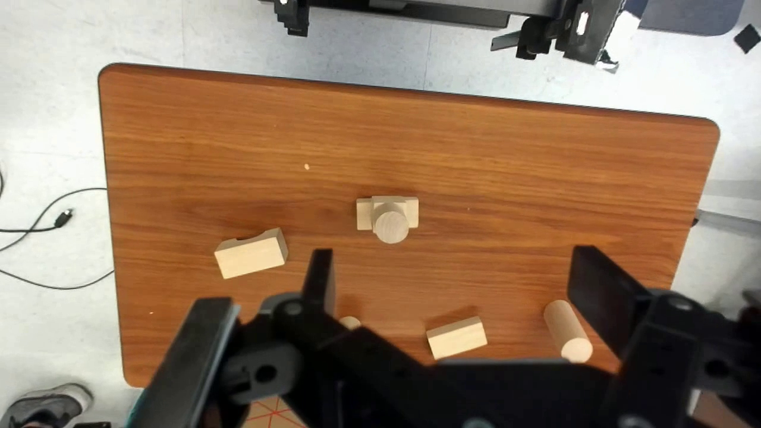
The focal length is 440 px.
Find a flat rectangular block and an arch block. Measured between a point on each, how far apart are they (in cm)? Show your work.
Flat rectangular block: pixel (457, 337), depth ≈ 51.8 cm
Arch block: pixel (251, 254), depth ≈ 42.7 cm
Gap in the image plane ≈ 24.2 cm
Depth gap = 51.8 - 42.7 = 9.1 cm
Distance = sqrt(gap in the image plane^2 + depth gap^2) = sqrt(24.2^2 + 9.1^2) = 25.9 cm
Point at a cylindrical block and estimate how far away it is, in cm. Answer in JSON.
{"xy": [391, 226], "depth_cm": 39.1}
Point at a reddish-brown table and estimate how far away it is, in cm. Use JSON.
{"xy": [505, 166], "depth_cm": 45.1}
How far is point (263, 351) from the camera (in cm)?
11.0
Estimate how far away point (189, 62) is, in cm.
110.4
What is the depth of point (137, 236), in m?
0.449
